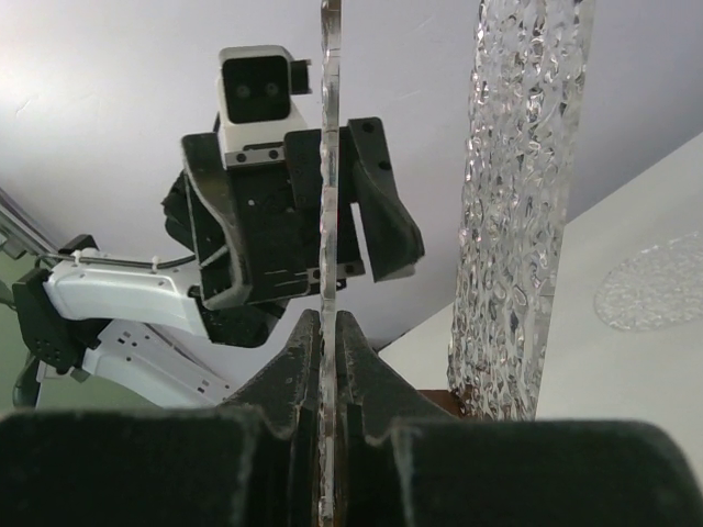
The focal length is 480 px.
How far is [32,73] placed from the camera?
68.4 centimetres

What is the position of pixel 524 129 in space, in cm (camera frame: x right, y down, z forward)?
(4.6, -3.6, 12.8)

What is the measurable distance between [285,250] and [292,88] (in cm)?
11.2

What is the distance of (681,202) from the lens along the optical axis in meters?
0.539

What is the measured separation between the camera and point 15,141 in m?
0.733

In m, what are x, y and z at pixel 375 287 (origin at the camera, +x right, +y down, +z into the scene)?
(0.039, 0.040, 0.817)

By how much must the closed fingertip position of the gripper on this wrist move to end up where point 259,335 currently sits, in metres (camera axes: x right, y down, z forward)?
(-0.070, 0.044, 0.247)

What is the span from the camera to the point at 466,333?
0.175m

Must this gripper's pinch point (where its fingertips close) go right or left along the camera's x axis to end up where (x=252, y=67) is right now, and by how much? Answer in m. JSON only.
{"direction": "left", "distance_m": 0.053}

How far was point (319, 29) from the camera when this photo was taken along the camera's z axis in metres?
0.642

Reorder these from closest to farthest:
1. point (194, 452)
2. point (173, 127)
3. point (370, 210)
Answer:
1. point (194, 452)
2. point (370, 210)
3. point (173, 127)

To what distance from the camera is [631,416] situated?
39.6cm

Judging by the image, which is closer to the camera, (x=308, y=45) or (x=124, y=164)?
(x=308, y=45)

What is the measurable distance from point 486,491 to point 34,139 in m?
0.895

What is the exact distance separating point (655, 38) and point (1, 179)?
100.4 centimetres

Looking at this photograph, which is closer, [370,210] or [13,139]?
[370,210]

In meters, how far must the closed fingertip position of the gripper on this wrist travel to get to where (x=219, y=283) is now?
0.117

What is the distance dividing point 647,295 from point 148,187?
69.9 centimetres

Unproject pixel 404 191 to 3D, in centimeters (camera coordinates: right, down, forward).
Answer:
(8.2, -11.2, 74.1)

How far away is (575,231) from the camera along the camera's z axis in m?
0.645

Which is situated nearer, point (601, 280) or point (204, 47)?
point (601, 280)

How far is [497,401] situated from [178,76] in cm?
68.2

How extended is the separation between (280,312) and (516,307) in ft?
0.924

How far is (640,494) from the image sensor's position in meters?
0.031

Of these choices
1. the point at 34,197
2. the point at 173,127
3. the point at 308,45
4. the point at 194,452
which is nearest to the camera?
the point at 194,452

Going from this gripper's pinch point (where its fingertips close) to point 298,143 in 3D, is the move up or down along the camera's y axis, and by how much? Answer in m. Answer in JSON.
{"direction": "up", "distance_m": 0.088}

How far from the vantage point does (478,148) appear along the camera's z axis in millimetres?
162
